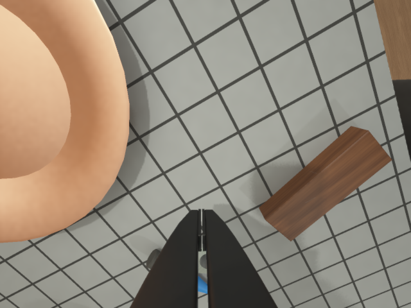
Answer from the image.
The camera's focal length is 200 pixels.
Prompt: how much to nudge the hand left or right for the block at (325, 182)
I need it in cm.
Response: right by 10.4

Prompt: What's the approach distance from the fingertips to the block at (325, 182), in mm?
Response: 31

